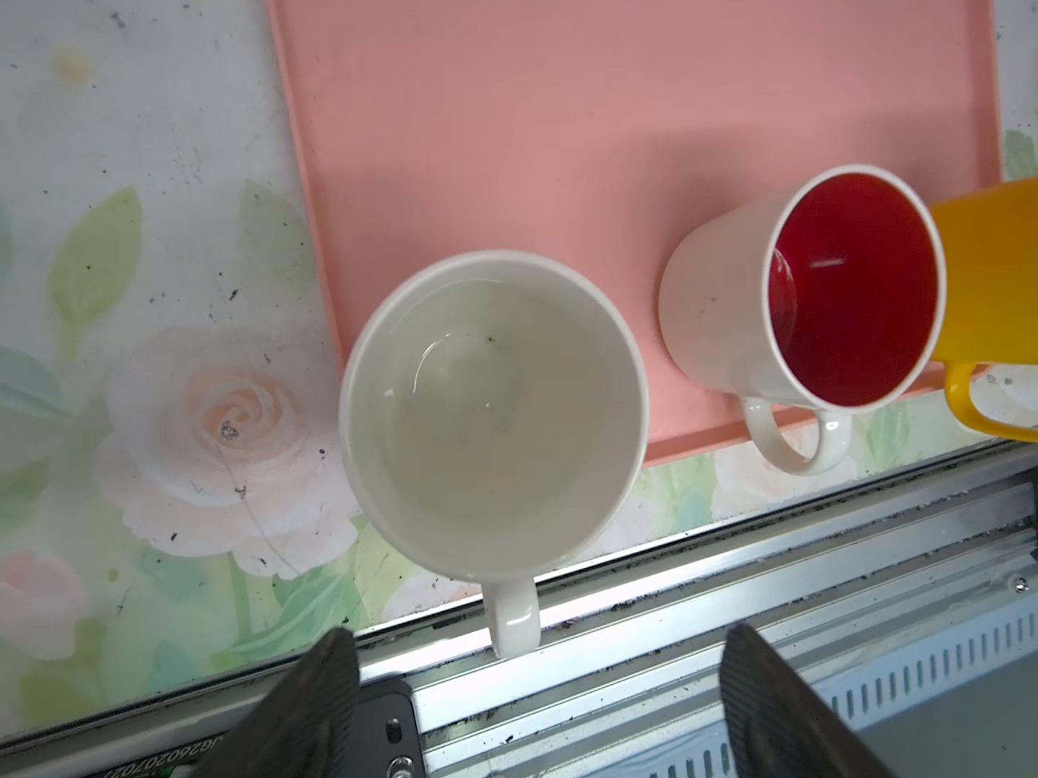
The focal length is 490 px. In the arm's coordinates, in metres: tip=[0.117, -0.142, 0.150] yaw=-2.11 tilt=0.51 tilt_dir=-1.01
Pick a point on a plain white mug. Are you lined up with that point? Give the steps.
Plain white mug: at (495, 416)
Spot straight below the gripper: (503, 581)
Offset right in the picture ≈ 0.014 m
Offset up in the picture ≈ 0.033 m
Picture right, in the arm's axes = (cos(yaw), sin(yaw)) = (cos(-2.11), sin(-2.11)) = (-0.513, -0.858)
Picture up, in the arm's axes = (-sin(yaw), cos(yaw)) = (0.858, -0.513)
Move = offset right * picture right + offset up * picture up = 0.014 * (-0.513, -0.858) + 0.033 * (0.858, -0.513) = (0.021, -0.029) m
Goal = tip + move = (0.117, -0.142) + (0.021, -0.029) = (0.138, -0.171) m
Length of the move = sqrt(0.021^2 + (-0.029)^2) = 0.036 m
Lined up (within 0.02 m)? 0.036 >= 0.02, so no
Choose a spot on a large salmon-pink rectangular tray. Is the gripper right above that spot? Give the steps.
Large salmon-pink rectangular tray: at (557, 112)
Spot straight below the gripper: (503, 581)
Offset right in the picture ≈ 0.043 m
Offset up in the picture ≈ 0.166 m
Picture right, in the arm's axes = (cos(yaw), sin(yaw)) = (cos(-2.11), sin(-2.11)) = (-0.513, -0.858)
Picture up, in the arm's axes = (-sin(yaw), cos(yaw)) = (0.858, -0.513)
Move = offset right * picture right + offset up * picture up = 0.043 * (-0.513, -0.858) + 0.166 * (0.858, -0.513) = (0.120, -0.122) m
Goal = tip + move = (0.117, -0.142) + (0.120, -0.122) = (0.237, -0.264) m
Length of the move = sqrt(0.120^2 + (-0.122)^2) = 0.171 m
Lined up (within 0.02 m)? 0.171 >= 0.02, so no
